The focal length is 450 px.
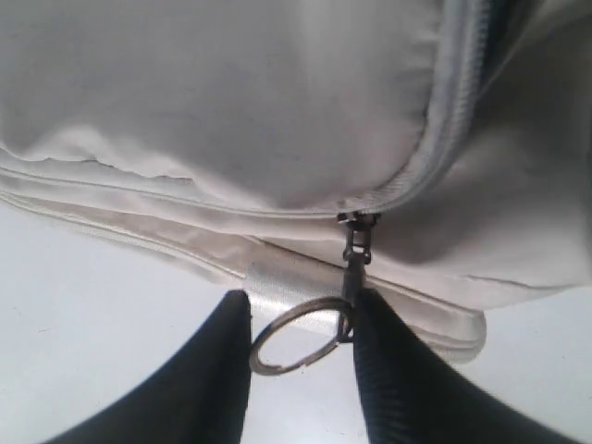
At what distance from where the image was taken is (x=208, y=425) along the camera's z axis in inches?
2.62

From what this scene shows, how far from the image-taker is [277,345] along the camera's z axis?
0.370 meters

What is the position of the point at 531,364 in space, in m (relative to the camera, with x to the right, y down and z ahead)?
(0.146, 0.100, 0.283)

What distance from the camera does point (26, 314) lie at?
529 mm

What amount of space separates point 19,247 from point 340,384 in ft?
1.235

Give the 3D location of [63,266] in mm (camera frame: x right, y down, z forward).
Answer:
(-238, 67, 473)

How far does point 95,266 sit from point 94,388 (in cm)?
15.4

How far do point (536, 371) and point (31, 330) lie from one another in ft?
1.705

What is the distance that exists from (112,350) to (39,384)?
0.534ft

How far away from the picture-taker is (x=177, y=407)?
0.068 metres

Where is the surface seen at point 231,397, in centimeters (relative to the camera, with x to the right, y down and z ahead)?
(-1.2, 3.7, 8.8)

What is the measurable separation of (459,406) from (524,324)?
0.244 m

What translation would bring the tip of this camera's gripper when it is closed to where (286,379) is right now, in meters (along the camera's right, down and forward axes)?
(-0.008, 0.114, 0.256)

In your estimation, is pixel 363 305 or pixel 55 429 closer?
pixel 363 305

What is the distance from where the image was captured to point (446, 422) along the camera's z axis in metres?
0.063

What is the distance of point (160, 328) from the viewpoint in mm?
431

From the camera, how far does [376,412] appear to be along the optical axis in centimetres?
9.0

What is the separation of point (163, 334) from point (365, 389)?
14.47 inches

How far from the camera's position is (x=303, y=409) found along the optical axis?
0.375 metres

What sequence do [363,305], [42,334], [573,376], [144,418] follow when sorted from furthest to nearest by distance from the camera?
[42,334]
[573,376]
[363,305]
[144,418]

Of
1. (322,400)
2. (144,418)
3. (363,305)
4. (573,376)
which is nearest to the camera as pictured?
(144,418)

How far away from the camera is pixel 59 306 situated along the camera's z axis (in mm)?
495

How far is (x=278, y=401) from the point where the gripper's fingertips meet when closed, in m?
0.299

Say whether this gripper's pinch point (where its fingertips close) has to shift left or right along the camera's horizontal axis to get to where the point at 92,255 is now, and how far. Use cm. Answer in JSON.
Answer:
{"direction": "left", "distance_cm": 19.8}

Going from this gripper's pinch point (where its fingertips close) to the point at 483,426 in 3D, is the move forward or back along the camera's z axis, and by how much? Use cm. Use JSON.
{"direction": "back", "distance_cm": 5.8}

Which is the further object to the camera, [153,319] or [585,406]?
[153,319]

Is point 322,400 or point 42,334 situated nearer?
point 322,400
